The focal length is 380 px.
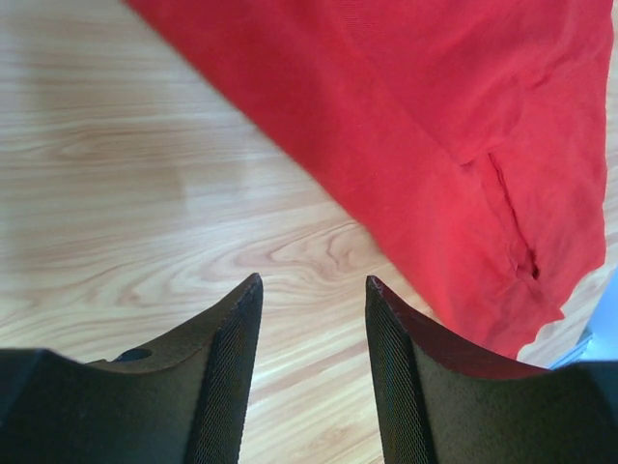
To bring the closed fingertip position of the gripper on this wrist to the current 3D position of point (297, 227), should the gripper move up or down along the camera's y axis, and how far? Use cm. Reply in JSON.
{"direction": "up", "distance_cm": 2.4}

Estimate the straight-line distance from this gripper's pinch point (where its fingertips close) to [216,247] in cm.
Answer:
6.4

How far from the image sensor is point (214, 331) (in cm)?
9.0

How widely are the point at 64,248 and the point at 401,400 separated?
0.462 ft

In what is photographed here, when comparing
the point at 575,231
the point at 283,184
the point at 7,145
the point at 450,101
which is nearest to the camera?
the point at 7,145

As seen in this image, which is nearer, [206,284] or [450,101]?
[206,284]

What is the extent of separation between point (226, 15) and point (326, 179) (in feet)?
0.30

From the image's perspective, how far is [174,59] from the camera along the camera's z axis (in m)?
0.14

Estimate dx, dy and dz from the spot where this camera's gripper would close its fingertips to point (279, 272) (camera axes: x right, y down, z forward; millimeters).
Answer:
(-20, 1, 70)

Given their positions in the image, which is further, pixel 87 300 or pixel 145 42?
pixel 87 300

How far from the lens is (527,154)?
305 mm

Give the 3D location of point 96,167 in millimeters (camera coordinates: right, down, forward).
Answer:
(-85, -26, 144)

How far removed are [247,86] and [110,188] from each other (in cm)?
7.0

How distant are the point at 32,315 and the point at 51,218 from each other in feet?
0.15

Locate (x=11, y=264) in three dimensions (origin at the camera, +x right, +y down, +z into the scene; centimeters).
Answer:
(-11.7, 1.1, 14.3)

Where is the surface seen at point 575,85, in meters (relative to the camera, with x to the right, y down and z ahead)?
(0.208, -0.120, 0.299)

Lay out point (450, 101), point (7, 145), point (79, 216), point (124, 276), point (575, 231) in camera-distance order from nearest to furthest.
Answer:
point (7, 145) < point (79, 216) < point (124, 276) < point (450, 101) < point (575, 231)

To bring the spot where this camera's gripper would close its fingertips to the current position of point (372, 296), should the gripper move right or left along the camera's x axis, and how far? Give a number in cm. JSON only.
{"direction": "right", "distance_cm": 2.1}

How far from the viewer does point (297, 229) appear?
212mm

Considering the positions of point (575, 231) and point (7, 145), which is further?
point (575, 231)

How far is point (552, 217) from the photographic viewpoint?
15.21 inches

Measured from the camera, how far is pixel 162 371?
0.06m

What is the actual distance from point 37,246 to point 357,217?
0.16 meters

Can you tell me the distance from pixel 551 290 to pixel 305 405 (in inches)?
14.20

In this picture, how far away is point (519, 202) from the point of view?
1.097 ft

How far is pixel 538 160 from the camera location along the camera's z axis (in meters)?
0.32

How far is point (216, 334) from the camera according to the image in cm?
8.7
